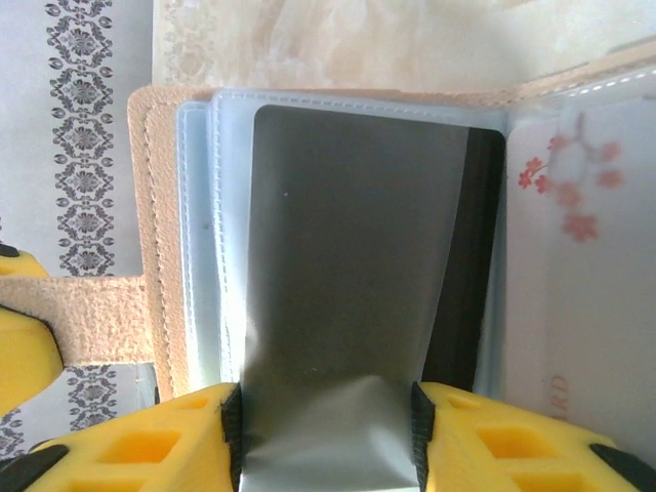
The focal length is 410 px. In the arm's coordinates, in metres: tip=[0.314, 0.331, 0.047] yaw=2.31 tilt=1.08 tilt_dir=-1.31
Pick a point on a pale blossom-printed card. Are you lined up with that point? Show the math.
Pale blossom-printed card: at (574, 256)
Where the gripper would land, going straight down: (330, 402)
Offset right in the image ≈ 0.036 m
Offset up in the image ≈ 0.035 m
Image right, in the arm's axes = (cos(yaw), sin(yaw)) = (cos(2.31), sin(2.31)) = (-0.674, 0.739)
Image up, in the arm's axes = (-sin(yaw), cos(yaw)) = (-0.739, -0.674)
Move = offset right × image right + offset up × image up = 0.036 × (-0.674, 0.739) + 0.035 × (-0.739, -0.674) = (-0.050, 0.003) m
New position = tip + move = (0.314, 0.331) + (-0.050, 0.003) = (0.264, 0.334) m
Length of the move = √((-0.050)² + 0.003²) = 0.050 m
Lined up (within 0.02 m)? 0.050 ≥ 0.02, so no
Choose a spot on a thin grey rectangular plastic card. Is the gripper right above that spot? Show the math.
Thin grey rectangular plastic card: at (349, 256)
Where the gripper would land, going straight down: (330, 402)
Offset right in the image ≈ 0.011 m
Offset up in the image ≈ 0.034 m
Image right, in the arm's axes = (cos(yaw), sin(yaw)) = (cos(2.31), sin(2.31)) = (-0.674, 0.739)
Image up, in the arm's axes = (-sin(yaw), cos(yaw)) = (-0.739, -0.674)
Move = offset right × image right + offset up × image up = 0.011 × (-0.674, 0.739) + 0.034 × (-0.739, -0.674) = (-0.033, -0.015) m
New position = tip + move = (0.314, 0.331) + (-0.033, -0.015) = (0.281, 0.316) m
Length of the move = √((-0.033)² + (-0.015)²) = 0.036 m
Lined up (within 0.02 m)? 0.036 ≥ 0.02, so no
